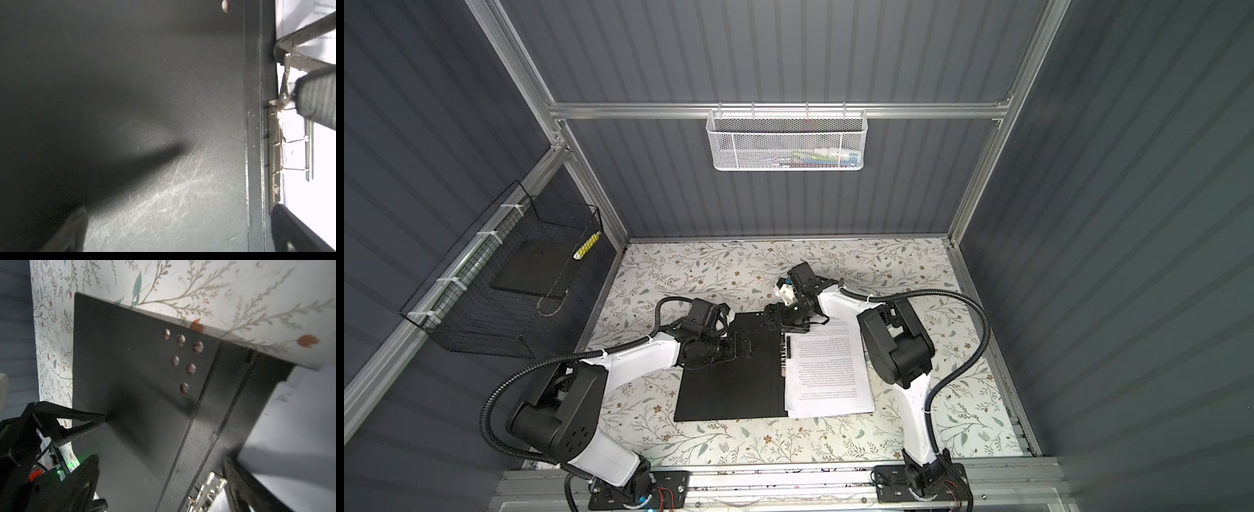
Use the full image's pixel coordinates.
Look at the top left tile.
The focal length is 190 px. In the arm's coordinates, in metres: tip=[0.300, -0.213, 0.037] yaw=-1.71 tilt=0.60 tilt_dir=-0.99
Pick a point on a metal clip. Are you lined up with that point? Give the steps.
Metal clip: at (308, 149)
Where the gripper would land if lowered straight down: (160, 195)
Error right in the image ≈ 0.154 m
Error up in the image ≈ 0.006 m
Image right, in the arm's axes = (cos(yaw), sin(yaw)) = (cos(-1.71), sin(-1.71)) = (-0.139, -0.990)
Image up, in the arm's axes = (-sin(yaw), cos(yaw)) = (0.990, -0.139)
Move = error right × image right + error up × image up = 0.154 × (-0.139, -0.990) + 0.006 × (0.990, -0.139) = (-0.015, -0.153) m
New position = tip + move = (0.300, -0.213) + (-0.015, -0.153) = (0.285, -0.366) m
Distance to move = √((-0.015)² + (-0.153)²) = 0.154 m
Lined up (within 0.02 m)? 0.154 ≥ 0.02, so no
